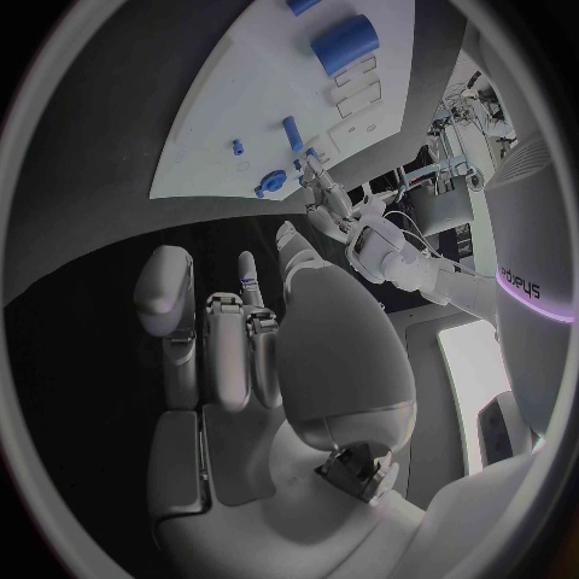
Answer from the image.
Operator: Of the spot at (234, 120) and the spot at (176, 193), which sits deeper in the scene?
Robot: the spot at (176, 193)
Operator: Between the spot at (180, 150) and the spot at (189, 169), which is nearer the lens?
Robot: the spot at (180, 150)
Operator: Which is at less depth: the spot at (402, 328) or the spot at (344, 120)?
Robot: the spot at (344, 120)
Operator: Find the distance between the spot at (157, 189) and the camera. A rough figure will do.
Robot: 18 cm
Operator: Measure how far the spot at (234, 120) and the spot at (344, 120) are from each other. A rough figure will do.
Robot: 19 cm
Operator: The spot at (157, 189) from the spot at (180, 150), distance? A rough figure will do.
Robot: 8 cm
